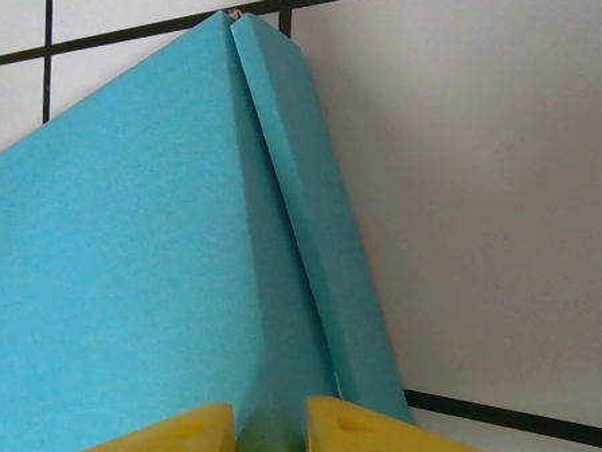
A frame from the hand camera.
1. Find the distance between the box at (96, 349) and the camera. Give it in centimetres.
~12.0 cm
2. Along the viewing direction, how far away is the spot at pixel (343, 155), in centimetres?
~13.7 cm
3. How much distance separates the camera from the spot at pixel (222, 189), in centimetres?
~10.7 cm
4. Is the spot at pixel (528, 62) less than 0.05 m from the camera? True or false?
false
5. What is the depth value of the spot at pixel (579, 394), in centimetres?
~11.3 cm
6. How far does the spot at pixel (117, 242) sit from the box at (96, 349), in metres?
~0.025 m
